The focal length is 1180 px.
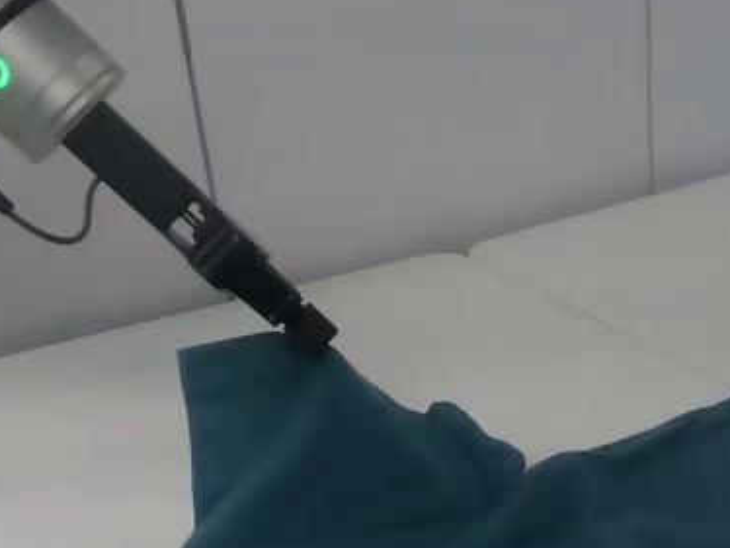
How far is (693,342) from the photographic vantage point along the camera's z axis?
28.16 inches

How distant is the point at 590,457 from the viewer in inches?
22.46

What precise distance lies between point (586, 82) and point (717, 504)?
52.4 cm

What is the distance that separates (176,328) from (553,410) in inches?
12.37

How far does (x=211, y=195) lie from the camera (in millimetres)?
893

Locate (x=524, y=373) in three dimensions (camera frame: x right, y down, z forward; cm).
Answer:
(9.6, 6.0, 70.6)

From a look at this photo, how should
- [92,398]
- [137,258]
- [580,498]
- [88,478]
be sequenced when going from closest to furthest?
1. [580,498]
2. [88,478]
3. [92,398]
4. [137,258]

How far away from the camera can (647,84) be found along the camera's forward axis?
1.00 meters

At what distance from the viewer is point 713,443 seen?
579 millimetres

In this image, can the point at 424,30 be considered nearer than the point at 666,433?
No

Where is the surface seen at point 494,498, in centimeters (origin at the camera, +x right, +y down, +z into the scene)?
(6.1, 10.5, 54.7)

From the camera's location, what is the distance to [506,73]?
0.95 m

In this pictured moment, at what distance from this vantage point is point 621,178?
1.02m

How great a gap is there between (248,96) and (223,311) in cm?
15.8

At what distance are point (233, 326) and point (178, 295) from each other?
0.246 feet

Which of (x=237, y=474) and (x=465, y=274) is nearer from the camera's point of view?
(x=237, y=474)

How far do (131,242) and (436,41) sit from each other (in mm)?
276

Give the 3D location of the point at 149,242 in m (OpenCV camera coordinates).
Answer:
(-0.156, -0.022, 0.884)

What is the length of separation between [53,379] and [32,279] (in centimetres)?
9.8

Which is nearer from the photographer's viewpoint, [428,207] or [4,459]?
[4,459]

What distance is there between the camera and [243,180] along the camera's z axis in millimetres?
898

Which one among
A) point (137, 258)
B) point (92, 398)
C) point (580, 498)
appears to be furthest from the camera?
point (137, 258)

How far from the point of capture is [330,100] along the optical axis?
2.966 feet
